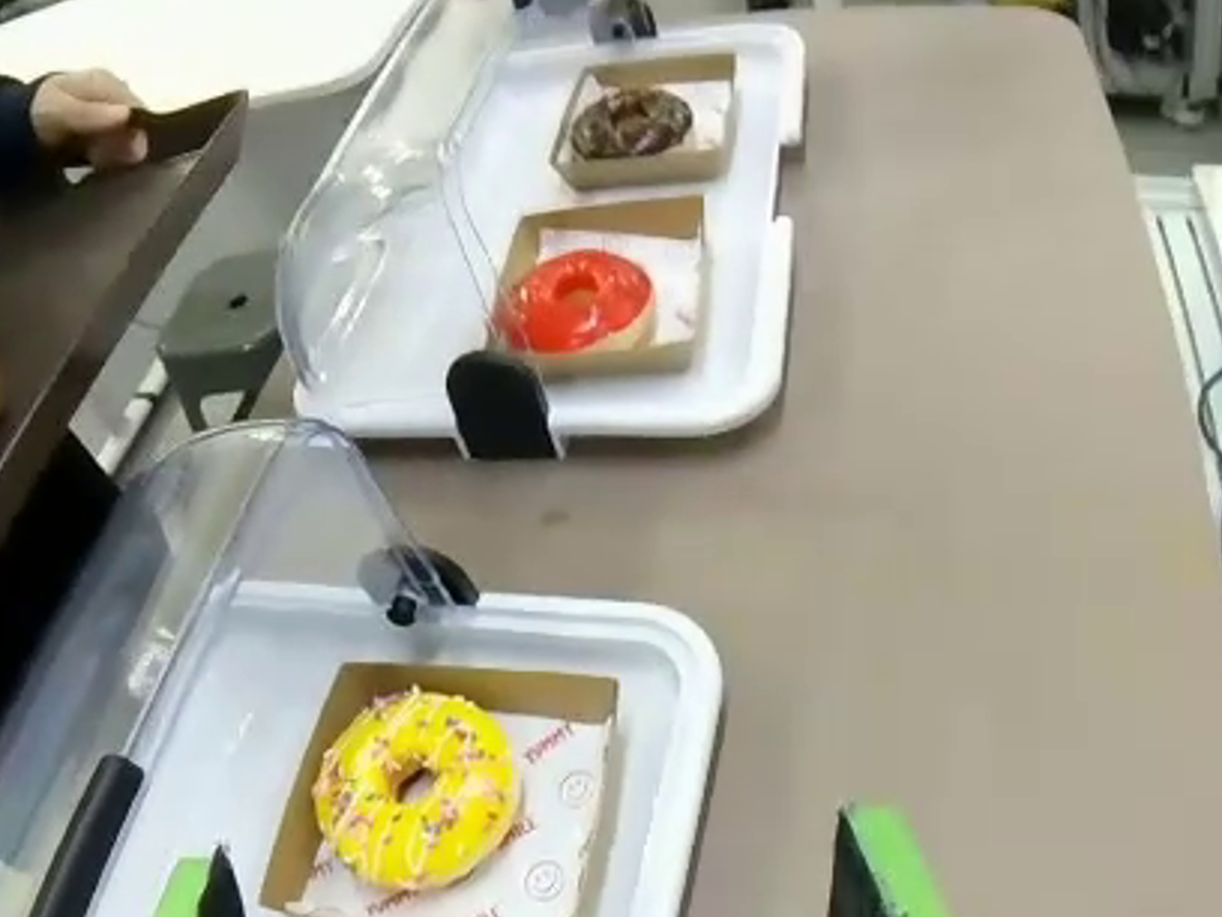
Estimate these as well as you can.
Operator: Tell me if the yellow donut at x=429, y=837 is wider than 8 in. Yes or no?
Robot: No
Operator: What would you say the width of the red donut at x=582, y=298 is? Answer in a sentence.
Robot: The real-world width of the red donut at x=582, y=298 is close to 3.5 in.
Operator: distance from camera to the yellow donut at x=429, y=837? Answer in a sentence.
Robot: The picture puts the yellow donut at x=429, y=837 at a depth of 17.6 in.
Operator: Quick check: how far is the yellow donut at x=429, y=837 from the paper box at x=516, y=900? Reply in plain English.
Robot: Straight-line distance, the yellow donut at x=429, y=837 to the paper box at x=516, y=900: 1.9 in.
